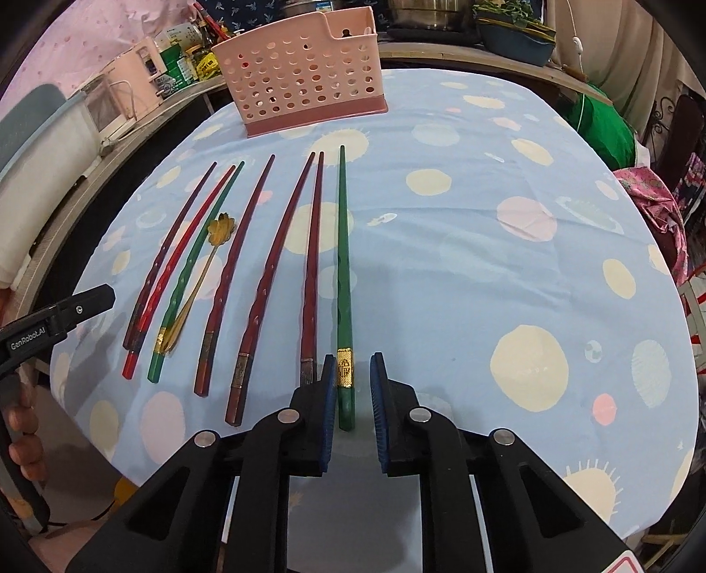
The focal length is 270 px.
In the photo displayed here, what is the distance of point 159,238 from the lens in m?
0.224

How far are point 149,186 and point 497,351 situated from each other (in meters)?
0.469

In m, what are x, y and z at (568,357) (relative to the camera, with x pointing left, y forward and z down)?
(-0.116, 0.113, 0.033)

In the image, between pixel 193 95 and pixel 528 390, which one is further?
pixel 193 95

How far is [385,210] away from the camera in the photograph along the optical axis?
7.25 inches

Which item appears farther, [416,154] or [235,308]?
[416,154]

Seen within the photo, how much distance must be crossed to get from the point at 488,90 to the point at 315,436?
20.05 inches

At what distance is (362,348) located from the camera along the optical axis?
13.7 cm

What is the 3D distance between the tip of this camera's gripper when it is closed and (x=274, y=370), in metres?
0.045

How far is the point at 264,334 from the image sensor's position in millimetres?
150

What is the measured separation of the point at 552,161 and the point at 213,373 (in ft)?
1.111

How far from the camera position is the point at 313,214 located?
190 millimetres

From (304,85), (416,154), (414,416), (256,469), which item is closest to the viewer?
(256,469)

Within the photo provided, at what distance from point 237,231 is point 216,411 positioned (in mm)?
134

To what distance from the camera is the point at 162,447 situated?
0.393 ft

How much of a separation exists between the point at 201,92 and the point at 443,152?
0.553 m

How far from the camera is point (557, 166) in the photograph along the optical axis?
0.626 ft

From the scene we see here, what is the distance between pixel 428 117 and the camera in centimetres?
25.4

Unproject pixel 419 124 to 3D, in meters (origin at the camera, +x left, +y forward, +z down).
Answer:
(-0.069, 0.245, -0.184)

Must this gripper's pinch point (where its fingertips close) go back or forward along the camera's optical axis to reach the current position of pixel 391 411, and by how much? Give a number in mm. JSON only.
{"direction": "back", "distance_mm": 49}

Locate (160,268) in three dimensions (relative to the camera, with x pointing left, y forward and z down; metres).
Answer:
(0.174, 0.199, -0.025)

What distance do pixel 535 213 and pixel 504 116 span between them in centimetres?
19.6

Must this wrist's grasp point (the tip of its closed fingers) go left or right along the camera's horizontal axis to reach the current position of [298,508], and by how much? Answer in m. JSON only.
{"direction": "left", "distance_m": 0.028}

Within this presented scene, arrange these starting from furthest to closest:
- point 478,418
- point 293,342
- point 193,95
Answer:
1. point 193,95
2. point 293,342
3. point 478,418

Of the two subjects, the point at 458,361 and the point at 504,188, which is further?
the point at 504,188

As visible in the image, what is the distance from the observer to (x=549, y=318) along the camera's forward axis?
12.6 centimetres

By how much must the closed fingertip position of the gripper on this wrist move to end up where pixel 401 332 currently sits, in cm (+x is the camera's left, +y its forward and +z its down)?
(-2.3, 0.9, -1.8)
